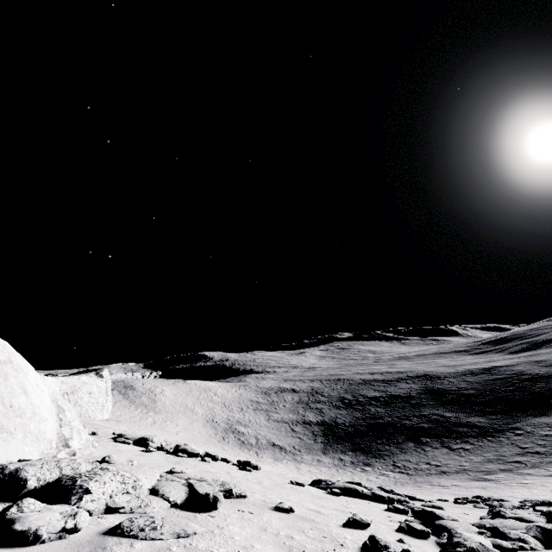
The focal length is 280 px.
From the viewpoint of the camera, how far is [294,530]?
4898 millimetres

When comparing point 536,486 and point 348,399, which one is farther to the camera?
point 348,399

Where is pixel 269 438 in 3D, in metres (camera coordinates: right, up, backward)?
(-1.28, -32.23, -54.72)

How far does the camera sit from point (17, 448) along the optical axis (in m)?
6.43

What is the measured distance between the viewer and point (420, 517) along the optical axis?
6727 mm

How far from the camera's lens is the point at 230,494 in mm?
6457

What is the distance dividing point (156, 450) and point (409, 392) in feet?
251

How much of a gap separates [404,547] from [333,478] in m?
38.0

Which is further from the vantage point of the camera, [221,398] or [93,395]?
[221,398]

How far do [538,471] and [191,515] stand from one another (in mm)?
39125

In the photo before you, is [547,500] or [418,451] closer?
[547,500]

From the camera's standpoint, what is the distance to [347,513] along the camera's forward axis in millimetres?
7090

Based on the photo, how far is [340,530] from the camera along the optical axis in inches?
209

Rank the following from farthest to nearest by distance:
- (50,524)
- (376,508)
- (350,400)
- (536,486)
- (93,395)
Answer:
(350,400)
(93,395)
(536,486)
(376,508)
(50,524)

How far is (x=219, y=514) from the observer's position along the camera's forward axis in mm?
5117

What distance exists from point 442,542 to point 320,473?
40.2 meters

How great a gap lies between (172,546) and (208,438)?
181 ft

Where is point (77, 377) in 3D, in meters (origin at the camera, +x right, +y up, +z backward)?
(-29.65, -15.11, -41.16)

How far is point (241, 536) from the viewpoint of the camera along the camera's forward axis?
13.8ft

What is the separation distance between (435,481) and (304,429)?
32.7 metres

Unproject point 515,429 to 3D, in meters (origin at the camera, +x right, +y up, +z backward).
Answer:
(36.58, -23.40, -42.19)

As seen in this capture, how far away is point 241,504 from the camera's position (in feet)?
20.1

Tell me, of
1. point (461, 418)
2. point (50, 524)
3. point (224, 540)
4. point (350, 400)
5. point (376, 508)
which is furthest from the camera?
point (350, 400)
